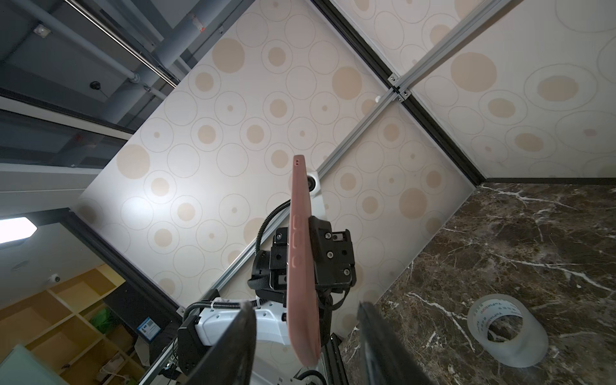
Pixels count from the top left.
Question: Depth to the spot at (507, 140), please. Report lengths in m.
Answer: 0.588

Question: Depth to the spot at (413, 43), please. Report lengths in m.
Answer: 0.583

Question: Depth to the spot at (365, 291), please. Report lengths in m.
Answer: 0.780

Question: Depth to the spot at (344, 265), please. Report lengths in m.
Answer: 0.249

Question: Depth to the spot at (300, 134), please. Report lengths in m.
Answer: 0.734

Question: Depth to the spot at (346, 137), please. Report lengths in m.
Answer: 0.716

